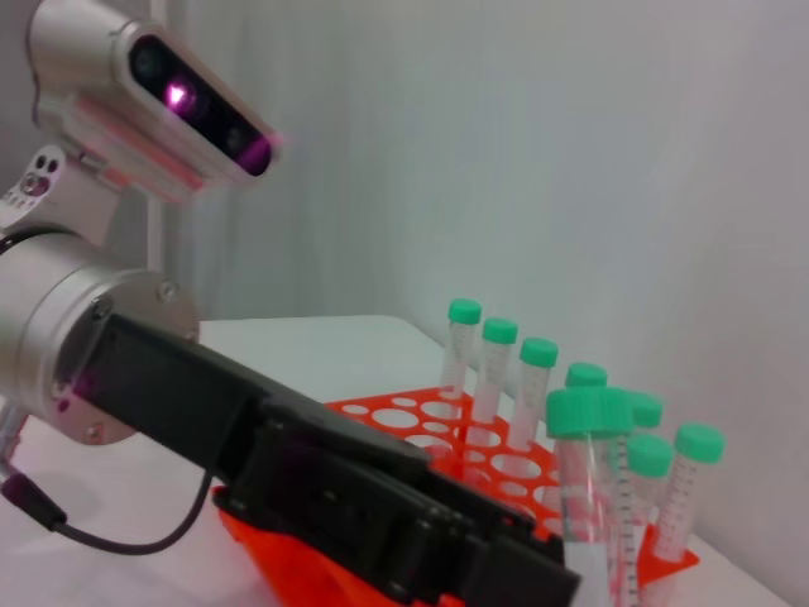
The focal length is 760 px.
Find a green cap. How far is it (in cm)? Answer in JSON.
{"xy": [700, 441], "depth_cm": 35.2}
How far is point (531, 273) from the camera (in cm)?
62.9
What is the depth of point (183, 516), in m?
0.431
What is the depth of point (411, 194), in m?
0.766
